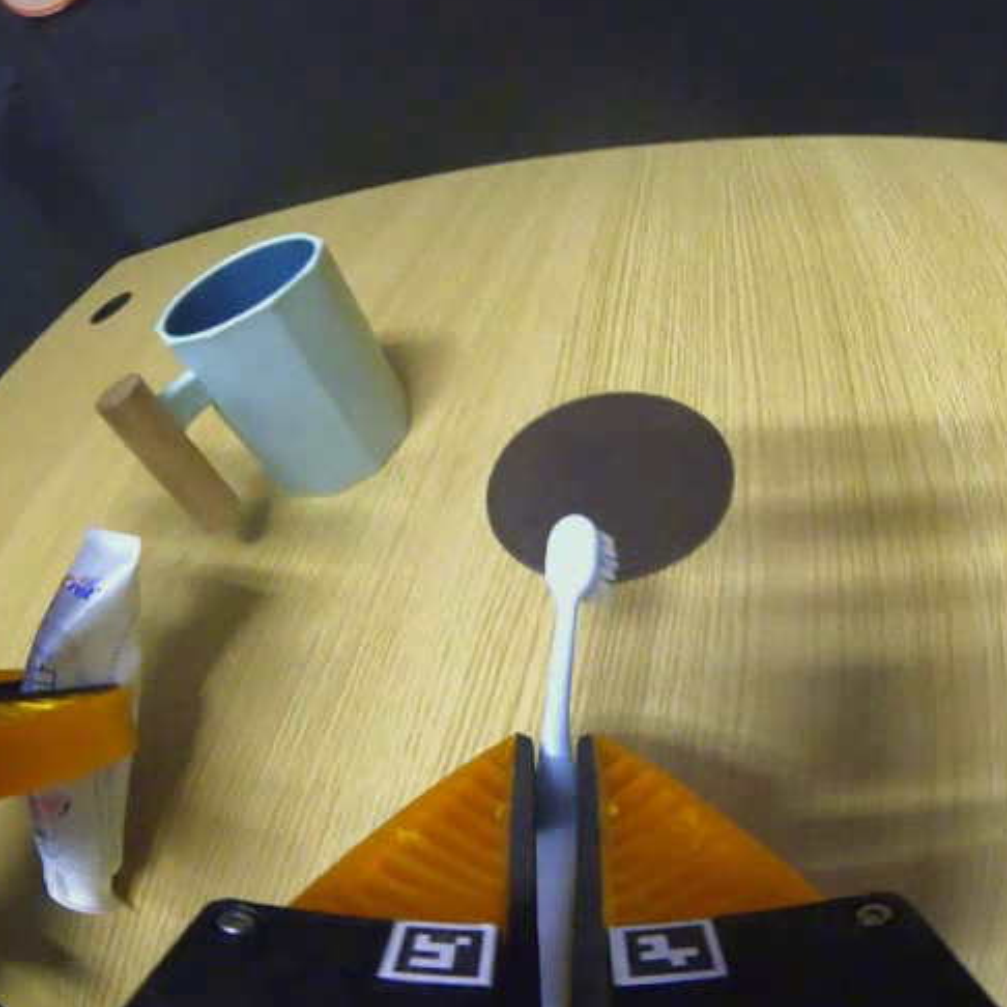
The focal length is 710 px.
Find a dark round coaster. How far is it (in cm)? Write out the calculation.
Position in the image: (616, 461)
Edge pixels: (487, 486), (732, 486)
Size in the image = 732 − 487 = 245 px
Physical size ≈ 9.1 cm
Distance from the camera = focal length × physical size / size in the image = 710 × 9.1 / 245 = 26.4 cm
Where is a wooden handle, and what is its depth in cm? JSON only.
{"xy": [129, 409], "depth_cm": 20.7}
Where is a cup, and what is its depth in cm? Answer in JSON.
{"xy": [266, 330], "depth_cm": 22.0}
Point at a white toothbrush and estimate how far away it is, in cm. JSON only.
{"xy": [581, 548], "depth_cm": 17.5}
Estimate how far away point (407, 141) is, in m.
0.502
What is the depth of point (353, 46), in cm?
40.9
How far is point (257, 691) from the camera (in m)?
0.234
